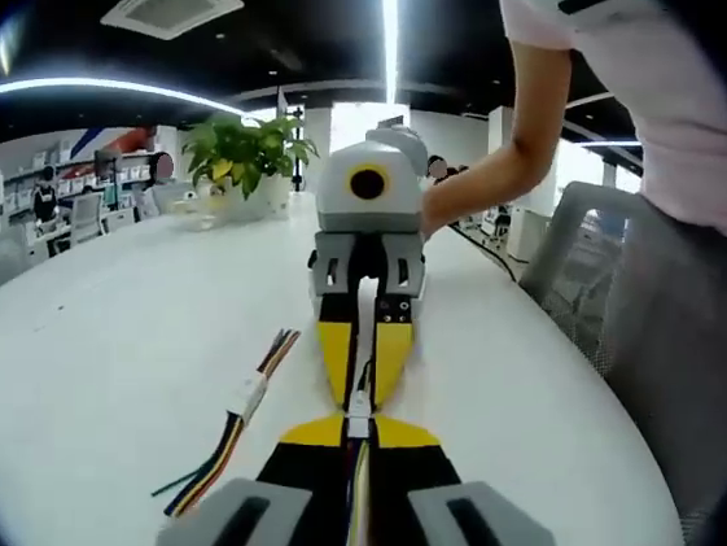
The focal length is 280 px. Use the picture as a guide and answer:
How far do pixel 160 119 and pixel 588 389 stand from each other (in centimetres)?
707.8

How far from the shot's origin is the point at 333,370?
13.9 centimetres

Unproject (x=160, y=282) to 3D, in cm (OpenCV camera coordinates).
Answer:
(-27.6, 0.8, 29.6)

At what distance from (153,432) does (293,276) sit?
0.245m

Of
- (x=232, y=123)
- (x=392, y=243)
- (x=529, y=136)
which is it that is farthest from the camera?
(x=232, y=123)

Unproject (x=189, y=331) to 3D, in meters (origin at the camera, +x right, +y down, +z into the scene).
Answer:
(-0.152, 0.049, 0.200)

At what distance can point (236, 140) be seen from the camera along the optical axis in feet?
1.881

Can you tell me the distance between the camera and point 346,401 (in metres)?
0.134

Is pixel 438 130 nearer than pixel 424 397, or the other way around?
pixel 424 397

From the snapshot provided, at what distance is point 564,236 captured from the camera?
0.263 meters

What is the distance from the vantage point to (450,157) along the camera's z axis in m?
4.796

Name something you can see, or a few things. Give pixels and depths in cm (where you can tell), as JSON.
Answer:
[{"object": "spare cable", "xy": [242, 415]}, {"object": "white plug", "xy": [359, 413], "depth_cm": 12.2}, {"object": "white desk", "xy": [108, 358]}, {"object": "plant", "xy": [246, 156], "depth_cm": 59.1}]

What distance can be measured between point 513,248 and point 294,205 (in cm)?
358.5

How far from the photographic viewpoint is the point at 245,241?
49.0cm

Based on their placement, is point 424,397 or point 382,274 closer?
point 424,397

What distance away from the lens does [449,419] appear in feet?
0.432

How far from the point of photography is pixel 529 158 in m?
0.303

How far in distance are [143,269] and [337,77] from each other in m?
4.883
